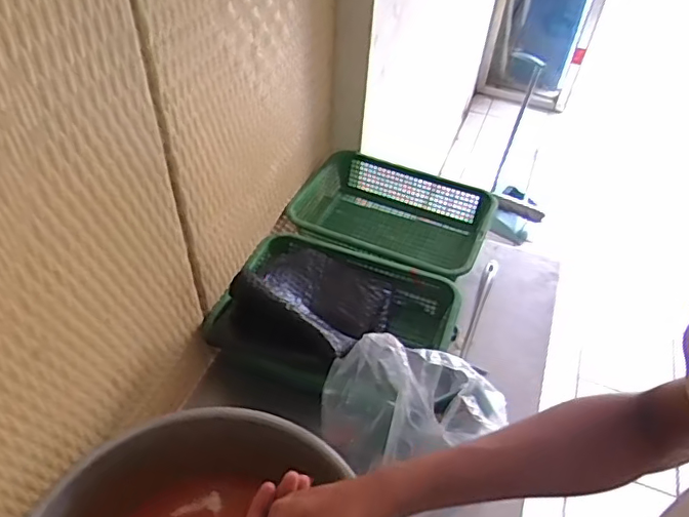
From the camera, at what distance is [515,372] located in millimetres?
936

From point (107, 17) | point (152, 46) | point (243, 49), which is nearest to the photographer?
point (107, 17)

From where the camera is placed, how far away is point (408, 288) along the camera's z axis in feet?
3.267

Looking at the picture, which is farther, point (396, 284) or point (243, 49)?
point (396, 284)

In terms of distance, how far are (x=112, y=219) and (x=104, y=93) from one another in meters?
0.132

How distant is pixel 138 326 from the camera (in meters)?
0.719

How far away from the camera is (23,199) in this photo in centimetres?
50.4

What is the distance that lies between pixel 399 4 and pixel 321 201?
42.6 cm

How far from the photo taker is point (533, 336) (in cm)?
98.9

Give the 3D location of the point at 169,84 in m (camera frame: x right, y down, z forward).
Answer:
(-0.194, -0.192, 0.638)

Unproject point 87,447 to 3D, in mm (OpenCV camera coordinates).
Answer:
(-311, 229, 699)

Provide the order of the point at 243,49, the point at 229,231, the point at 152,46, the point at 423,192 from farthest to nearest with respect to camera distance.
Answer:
the point at 423,192, the point at 229,231, the point at 243,49, the point at 152,46

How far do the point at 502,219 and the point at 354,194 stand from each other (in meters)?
1.359

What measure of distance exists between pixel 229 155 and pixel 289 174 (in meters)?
0.225

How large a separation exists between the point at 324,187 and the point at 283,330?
1.575 feet

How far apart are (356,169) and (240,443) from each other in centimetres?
68.1

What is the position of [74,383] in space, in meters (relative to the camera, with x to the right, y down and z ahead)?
(-0.301, 0.139, 0.641)

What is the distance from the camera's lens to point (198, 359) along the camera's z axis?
89.3cm

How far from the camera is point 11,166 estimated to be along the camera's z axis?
0.482m

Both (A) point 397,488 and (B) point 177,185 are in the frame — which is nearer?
(A) point 397,488

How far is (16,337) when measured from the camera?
54.8cm

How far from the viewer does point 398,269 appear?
985 millimetres

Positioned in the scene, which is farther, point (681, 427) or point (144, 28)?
point (144, 28)
